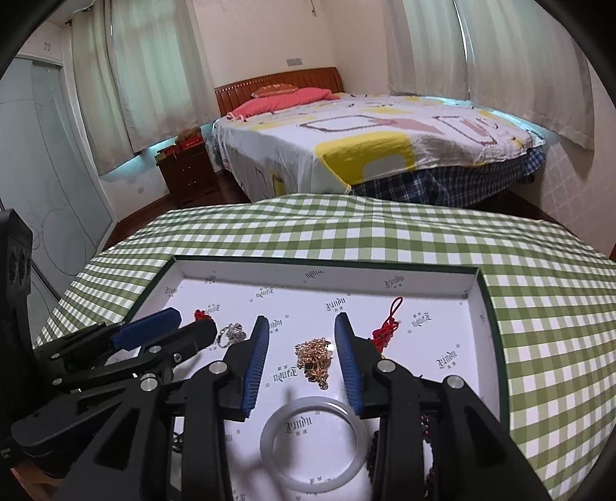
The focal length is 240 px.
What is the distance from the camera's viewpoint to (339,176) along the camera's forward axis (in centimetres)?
39.3

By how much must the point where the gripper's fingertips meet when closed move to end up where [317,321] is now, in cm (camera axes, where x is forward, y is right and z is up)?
(7.0, 1.4, -1.3)

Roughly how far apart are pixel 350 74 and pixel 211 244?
8.648ft

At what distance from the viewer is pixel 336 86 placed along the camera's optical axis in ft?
6.905

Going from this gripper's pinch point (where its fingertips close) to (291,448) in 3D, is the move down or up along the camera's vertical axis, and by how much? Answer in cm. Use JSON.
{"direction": "down", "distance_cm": 8.6}

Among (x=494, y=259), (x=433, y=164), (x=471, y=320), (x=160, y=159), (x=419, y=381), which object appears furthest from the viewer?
(x=160, y=159)

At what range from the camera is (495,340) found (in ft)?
0.377

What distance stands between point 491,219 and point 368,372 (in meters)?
0.366

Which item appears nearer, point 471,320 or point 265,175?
point 471,320

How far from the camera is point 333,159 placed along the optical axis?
37.9 cm

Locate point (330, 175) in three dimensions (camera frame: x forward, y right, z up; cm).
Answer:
(38.4, 5.3, 15.3)

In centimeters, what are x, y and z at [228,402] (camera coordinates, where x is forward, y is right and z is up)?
(6.4, -2.3, -4.4)

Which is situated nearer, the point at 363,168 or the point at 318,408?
the point at 318,408

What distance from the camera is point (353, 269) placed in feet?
0.656

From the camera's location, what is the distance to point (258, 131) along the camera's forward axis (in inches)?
25.63

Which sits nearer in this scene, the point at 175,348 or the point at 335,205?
the point at 175,348

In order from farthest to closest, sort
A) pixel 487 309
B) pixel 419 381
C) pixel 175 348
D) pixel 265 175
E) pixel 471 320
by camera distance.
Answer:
pixel 265 175 > pixel 471 320 > pixel 487 309 > pixel 175 348 > pixel 419 381

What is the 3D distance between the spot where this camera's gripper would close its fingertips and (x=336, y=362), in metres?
0.060

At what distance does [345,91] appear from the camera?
6.934ft

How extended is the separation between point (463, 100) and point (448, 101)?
0.400ft

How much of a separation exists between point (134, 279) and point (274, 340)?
0.272 m

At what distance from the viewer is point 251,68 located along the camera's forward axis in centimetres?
172.7

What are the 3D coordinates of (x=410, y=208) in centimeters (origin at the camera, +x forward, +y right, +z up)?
(34.2, 17.7, 9.0)

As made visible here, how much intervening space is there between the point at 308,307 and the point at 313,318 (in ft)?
0.046

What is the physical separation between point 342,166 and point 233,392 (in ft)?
1.302

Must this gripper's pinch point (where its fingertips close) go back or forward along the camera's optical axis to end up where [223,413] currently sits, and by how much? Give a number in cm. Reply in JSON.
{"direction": "back", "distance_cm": 6.7}

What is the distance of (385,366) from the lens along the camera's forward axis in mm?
74
